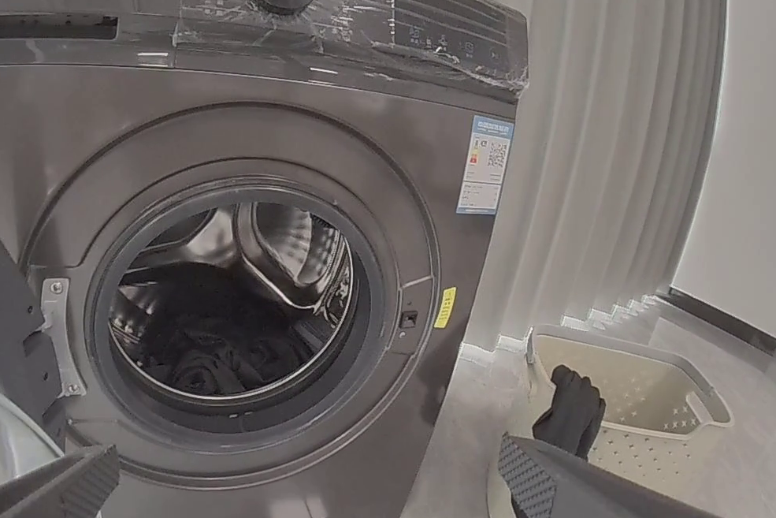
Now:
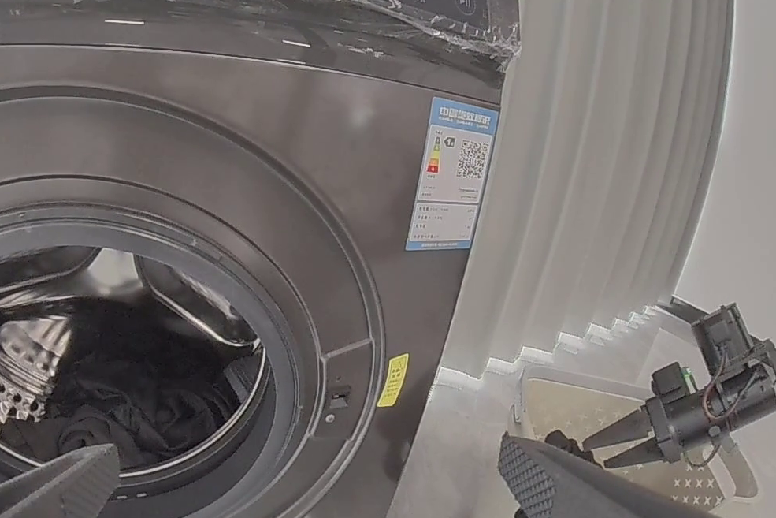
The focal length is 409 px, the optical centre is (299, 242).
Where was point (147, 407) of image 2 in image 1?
[243, 350]
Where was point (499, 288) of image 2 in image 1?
[509, 270]
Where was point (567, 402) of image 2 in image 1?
[575, 354]
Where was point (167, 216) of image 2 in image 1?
[319, 185]
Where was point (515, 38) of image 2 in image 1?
[525, 76]
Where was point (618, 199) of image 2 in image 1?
[615, 194]
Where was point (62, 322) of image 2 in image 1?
[152, 289]
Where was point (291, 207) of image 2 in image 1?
[391, 182]
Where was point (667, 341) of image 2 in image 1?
[666, 329]
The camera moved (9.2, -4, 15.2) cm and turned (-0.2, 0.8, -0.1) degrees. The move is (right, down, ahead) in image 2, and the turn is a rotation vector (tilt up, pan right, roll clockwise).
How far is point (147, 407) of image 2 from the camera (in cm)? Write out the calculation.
Same point in image 1: (243, 350)
Lens distortion: too large to triangulate
Estimated depth ≈ 47.5 cm
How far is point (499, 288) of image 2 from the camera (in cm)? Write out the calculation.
Same point in image 1: (509, 270)
Lens distortion: too large to triangulate
Estimated depth ≈ 101.9 cm
